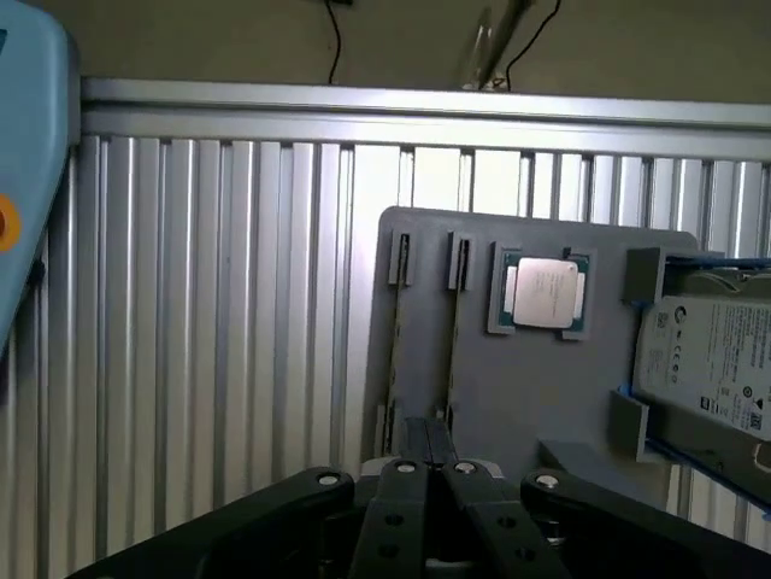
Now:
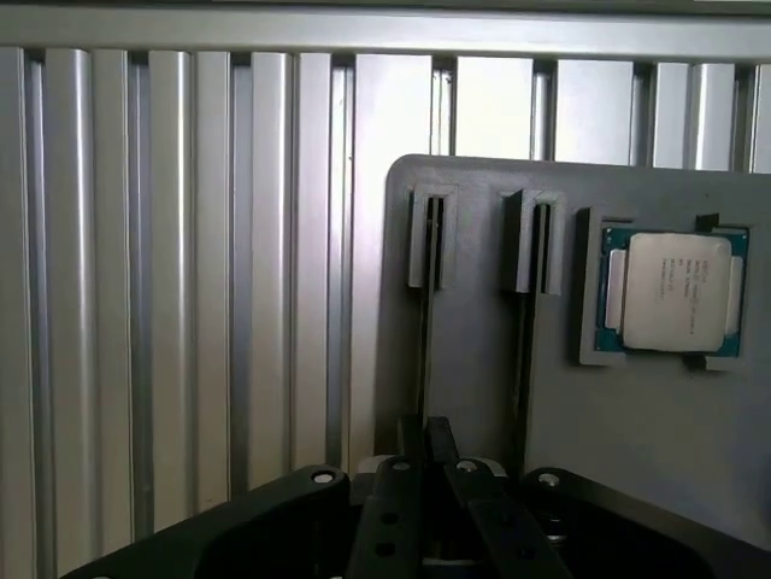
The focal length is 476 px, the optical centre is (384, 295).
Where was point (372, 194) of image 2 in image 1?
[365, 230]
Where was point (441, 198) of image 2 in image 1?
[409, 233]
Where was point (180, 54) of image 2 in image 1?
[250, 143]
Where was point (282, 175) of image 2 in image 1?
[310, 218]
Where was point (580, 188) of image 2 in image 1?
[490, 229]
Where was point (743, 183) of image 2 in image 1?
[586, 229]
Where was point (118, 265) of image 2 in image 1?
[207, 272]
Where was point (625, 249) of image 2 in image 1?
[516, 266]
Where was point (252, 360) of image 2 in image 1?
[290, 331]
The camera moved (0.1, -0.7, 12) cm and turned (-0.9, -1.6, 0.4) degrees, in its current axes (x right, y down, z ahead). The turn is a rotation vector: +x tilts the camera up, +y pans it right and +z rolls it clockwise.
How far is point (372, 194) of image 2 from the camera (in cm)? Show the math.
Match in image 1: (365, 230)
Lens distortion: small
With the camera's turn undone = (365, 230) rotated by (0.9, 1.6, -0.4) degrees = (378, 223)
Parallax in y = 223 - 194 = 29 px
Pixels from centre = 223 - 295 = -72 px
Depth = (focal length * move down - pixels from centre * move ahead) / parallax = (476 * (-0.7) - (-72) * 12) / 29 = (-333.2 - (-864)) / 29 = 530.8 / 29 = 18.3 cm
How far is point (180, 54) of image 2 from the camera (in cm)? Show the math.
Match in image 1: (250, 143)
Lens distortion: small
With the camera's turn undone = (250, 143) rotated by (0.9, 1.6, -0.4) degrees = (263, 137)
Parallax in x = 263 - 180 = 83 px
Pixels from centre = 263 - 384 = -121 px
Depth = (focal length * move right - pixels from centre * move ahead) / parallax = (476 * 0.1 - (-121) * 12) / 83 = (47.6 - (-1452)) / 83 = 1499.6 / 83 = 18.1 cm
